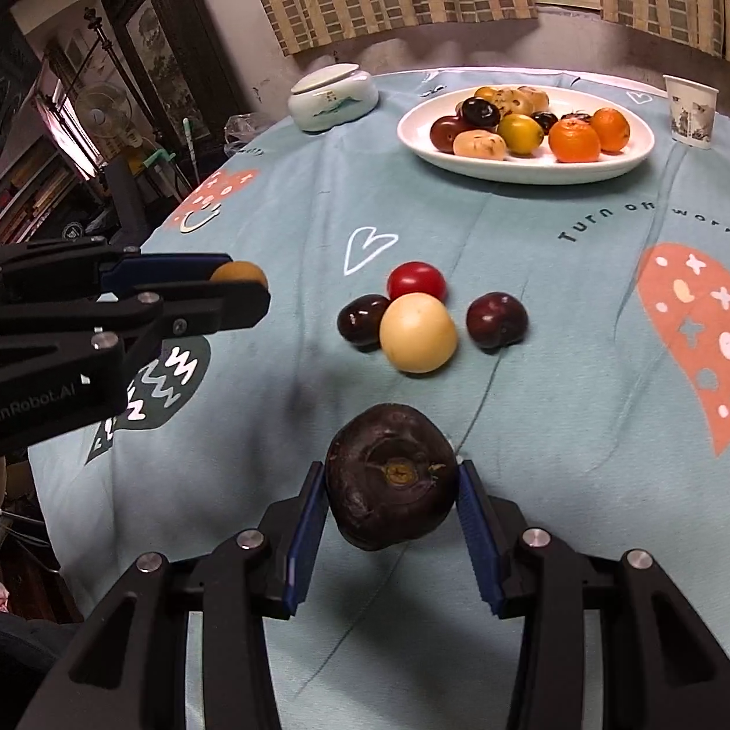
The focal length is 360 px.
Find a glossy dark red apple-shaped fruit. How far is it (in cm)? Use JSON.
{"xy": [498, 319], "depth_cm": 16.5}
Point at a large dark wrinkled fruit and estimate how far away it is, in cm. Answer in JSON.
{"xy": [391, 466], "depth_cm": 10.9}
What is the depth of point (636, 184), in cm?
21.6
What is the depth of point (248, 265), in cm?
13.2
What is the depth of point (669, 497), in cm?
11.9
